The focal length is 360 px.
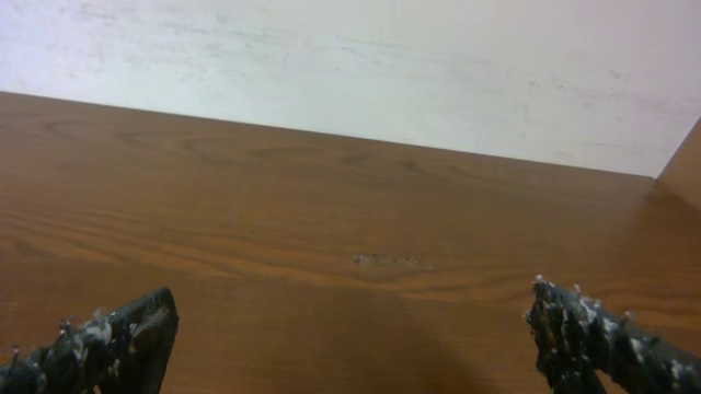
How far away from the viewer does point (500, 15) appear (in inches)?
19.08

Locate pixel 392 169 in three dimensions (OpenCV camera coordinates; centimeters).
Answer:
(6.5, -3.8, 51.1)

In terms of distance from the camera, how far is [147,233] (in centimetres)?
34.2

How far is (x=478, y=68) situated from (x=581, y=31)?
142 millimetres

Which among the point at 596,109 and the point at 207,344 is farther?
the point at 596,109

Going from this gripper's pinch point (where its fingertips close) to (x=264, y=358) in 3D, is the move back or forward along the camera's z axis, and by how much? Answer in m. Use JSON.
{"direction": "forward", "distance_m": 0.157}

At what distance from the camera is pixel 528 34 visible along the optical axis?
0.494 metres

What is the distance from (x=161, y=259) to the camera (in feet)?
1.043

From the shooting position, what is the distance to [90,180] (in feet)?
1.329

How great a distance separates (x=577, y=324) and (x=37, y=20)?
2.392 ft

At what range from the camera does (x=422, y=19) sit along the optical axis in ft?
1.615

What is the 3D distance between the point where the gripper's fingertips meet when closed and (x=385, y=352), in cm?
19.3

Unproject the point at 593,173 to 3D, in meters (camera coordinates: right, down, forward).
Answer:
(0.405, -0.037, 0.580)

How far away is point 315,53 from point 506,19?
0.270m

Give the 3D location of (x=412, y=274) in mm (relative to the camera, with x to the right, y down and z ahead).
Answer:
(62, 75, 339)

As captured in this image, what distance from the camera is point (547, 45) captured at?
1.639ft

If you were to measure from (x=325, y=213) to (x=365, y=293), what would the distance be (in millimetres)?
120

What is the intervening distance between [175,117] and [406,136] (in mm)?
374

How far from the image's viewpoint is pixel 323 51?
52.1cm

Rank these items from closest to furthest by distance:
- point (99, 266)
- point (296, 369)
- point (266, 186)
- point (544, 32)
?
point (296, 369) < point (99, 266) < point (266, 186) < point (544, 32)

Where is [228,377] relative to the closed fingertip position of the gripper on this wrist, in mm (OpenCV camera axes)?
(-80, 88, 143)

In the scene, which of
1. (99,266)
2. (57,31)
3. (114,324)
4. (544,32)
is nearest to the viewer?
(114,324)

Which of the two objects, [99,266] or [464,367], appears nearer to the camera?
[464,367]

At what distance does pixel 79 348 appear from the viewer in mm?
63

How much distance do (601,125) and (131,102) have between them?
752 mm

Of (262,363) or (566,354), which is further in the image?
(262,363)

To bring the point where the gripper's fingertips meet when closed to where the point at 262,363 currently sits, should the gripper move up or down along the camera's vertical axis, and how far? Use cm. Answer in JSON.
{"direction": "down", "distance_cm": 8.3}
